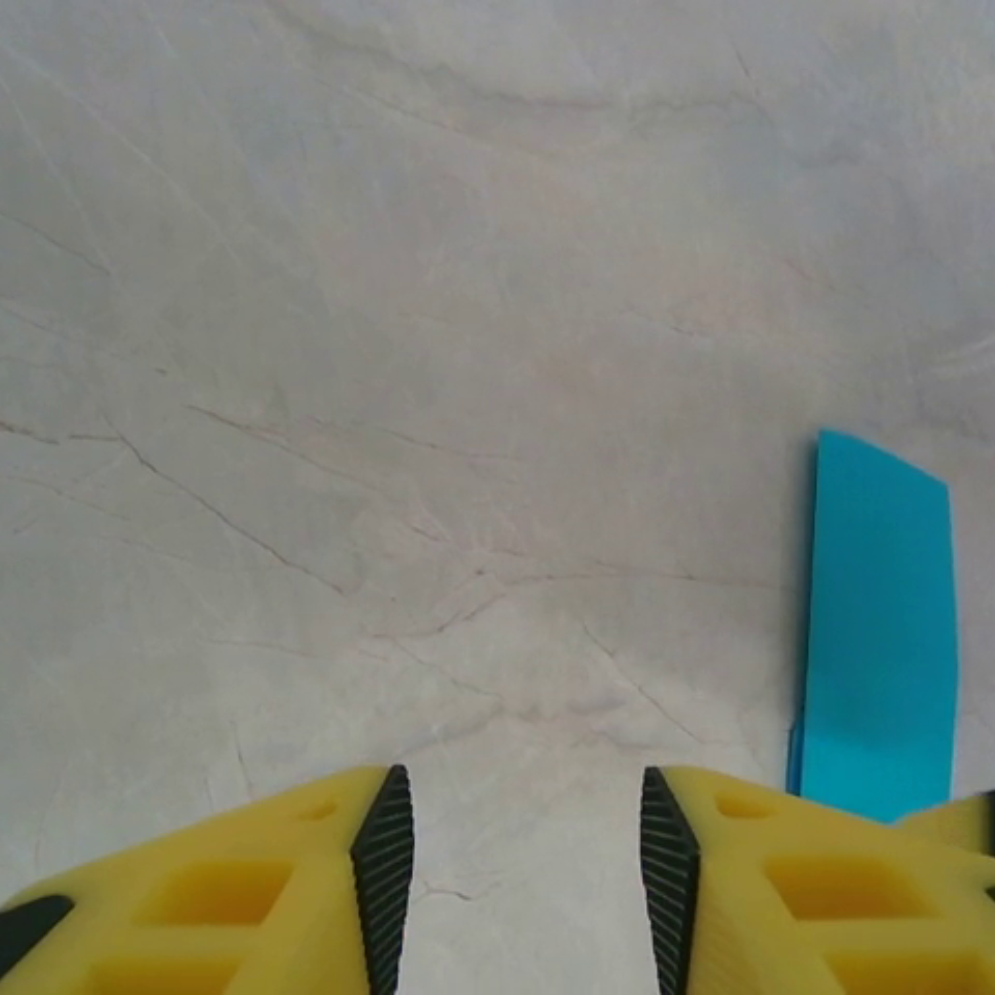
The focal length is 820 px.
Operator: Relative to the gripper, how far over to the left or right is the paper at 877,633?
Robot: Something like 13.5 cm right.
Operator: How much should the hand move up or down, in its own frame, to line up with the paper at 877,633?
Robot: Move the gripper 10.7 cm down.
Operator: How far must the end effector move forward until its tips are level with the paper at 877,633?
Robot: 18.4 cm in the pointing direction.
